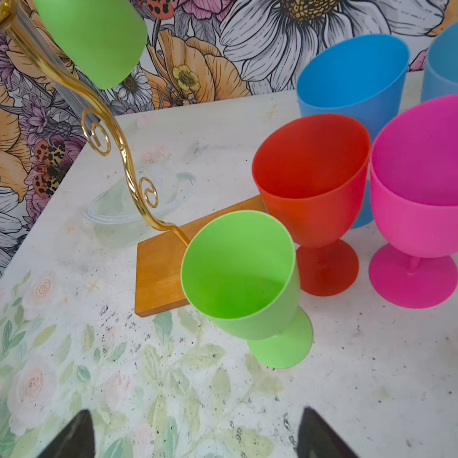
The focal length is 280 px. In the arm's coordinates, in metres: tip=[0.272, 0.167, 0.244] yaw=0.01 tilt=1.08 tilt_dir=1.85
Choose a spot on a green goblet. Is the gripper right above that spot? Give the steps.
Green goblet: at (238, 268)
Going straight down, the gripper lands at: (298, 440)
Error right in the image: about -0.013 m
Error up in the image: about 0.125 m
Image right, in the arm's axes = (cos(yaw), sin(yaw)) = (cos(0.01), sin(0.01)) = (1.000, 0.010)
Image up, in the arm's axes = (-sin(yaw), cos(yaw)) = (-0.010, 1.000)
Move = error right * image right + error up * image up = -0.013 * (1.000, 0.010) + 0.125 * (-0.010, 1.000) = (-0.014, 0.125) m
Goal = tip + move = (0.272, 0.167) + (-0.014, 0.125) = (0.258, 0.292) m
Length of the move = sqrt((-0.014)^2 + 0.125^2) = 0.126 m
Lined up (within 0.02 m)? 0.126 >= 0.02, so no
